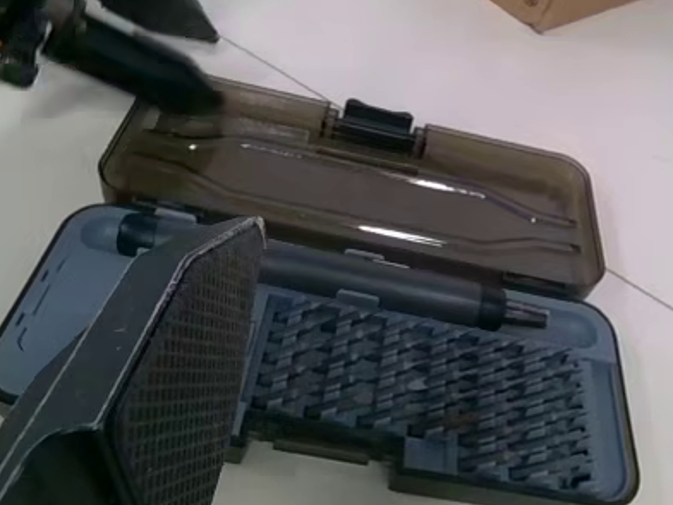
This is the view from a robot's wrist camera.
how much deeper in the frame is the point at (488, 428) than the point at (210, 454)
[A] 7 centimetres
[B] 14 centimetres

B

What depth does the camera see the point at (369, 315) at?
[A] 24 centimetres
[B] 12 centimetres

A

I want to know how far the point at (345, 476) is from the camera.
[A] 11 centimetres
[B] 22 centimetres

B

For this image, is the point at (380, 124) less than 60 centimetres away from the camera?
[A] No
[B] Yes

B

Which one's further back, the point at (577, 234) or the point at (318, 85)?
[A] the point at (318, 85)
[B] the point at (577, 234)

A

